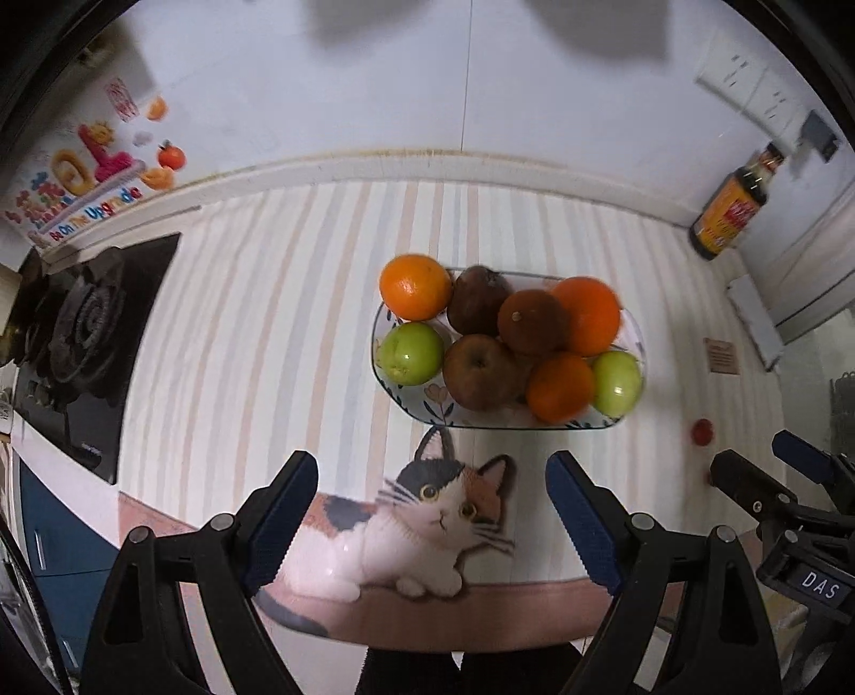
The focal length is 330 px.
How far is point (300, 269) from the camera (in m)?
0.361
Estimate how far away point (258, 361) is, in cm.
32.5
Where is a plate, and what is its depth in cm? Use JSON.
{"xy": [428, 401], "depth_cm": 29.7}
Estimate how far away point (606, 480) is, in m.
0.281
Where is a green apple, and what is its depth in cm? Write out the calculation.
Position in the image: (411, 350)
Opposite edges: (389, 377), (435, 330)
Span in pixels = sqrt((435 - 389)^2 + (377 - 330)^2) = 66 px
Real span: about 5.5 cm
Distance from the camera = focal length * real span / span in pixels = 330 * 5.5 / 66 = 27.5 cm
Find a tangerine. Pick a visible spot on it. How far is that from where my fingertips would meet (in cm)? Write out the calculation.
Where the fingertips would meet: pixel (429, 448), depth: about 13.1 cm
Tangerine: pixel (414, 283), depth: about 26.7 cm
Ahead = object depth - fingertip depth = 26.7 - 13.1 = 13.6 cm
Right of the fingertips: about -1.2 cm
Down from the fingertips: about -10.1 cm
Straight-line distance = sqrt(ahead^2 + right^2 + down^2) = sqrt(13.6^2 + (-1.2)^2 + (-10.1)^2) = 17.0 cm
